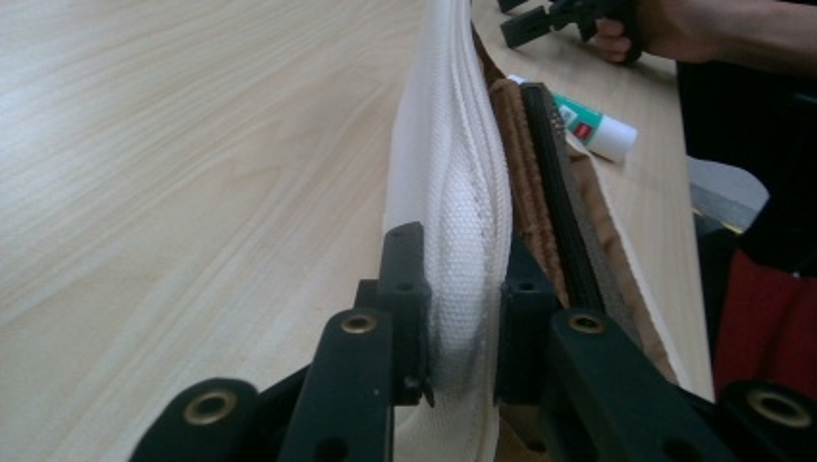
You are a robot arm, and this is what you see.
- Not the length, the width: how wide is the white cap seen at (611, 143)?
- 2.7 cm
